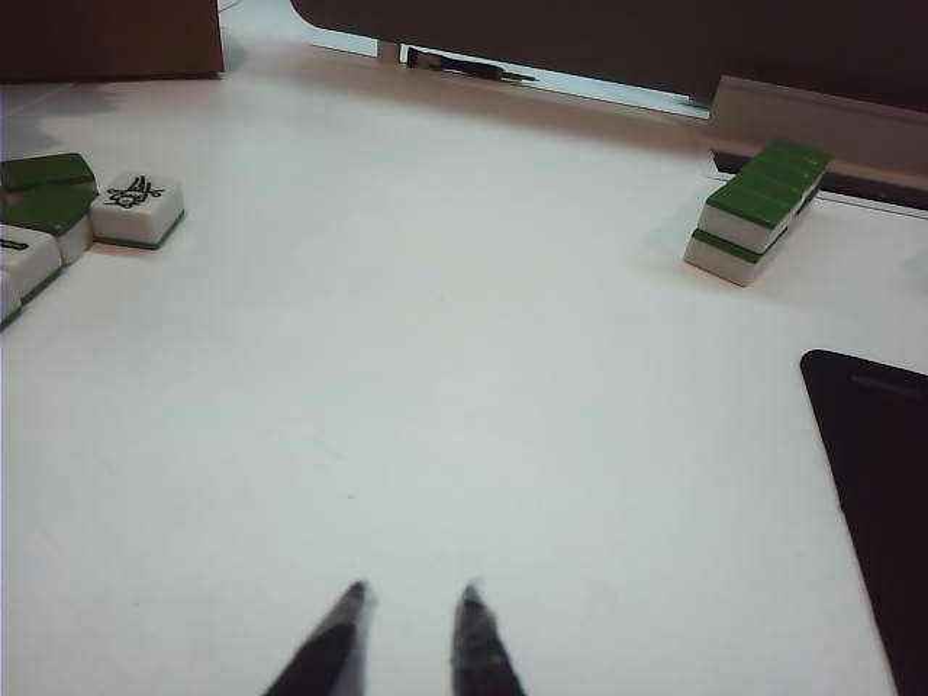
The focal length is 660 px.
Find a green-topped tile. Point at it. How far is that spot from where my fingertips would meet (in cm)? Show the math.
Where the fingertips would meet: pixel (411, 613), depth ≈ 9.5 cm
Green-topped tile: pixel (735, 199), depth ≈ 41.1 cm
Forward = object depth − fingertip depth = 41.1 − 9.5 = 31.6 cm
Right of the fingertips ≈ 17.1 cm
Down from the fingertips ≈ -13.2 cm
Straight-line distance = √(forward² + right² + down²) = √(31.6² + 17.1² + (-13.2)²) = 38.3 cm
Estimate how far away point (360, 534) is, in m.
0.236
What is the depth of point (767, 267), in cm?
44.4
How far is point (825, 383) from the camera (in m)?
0.343
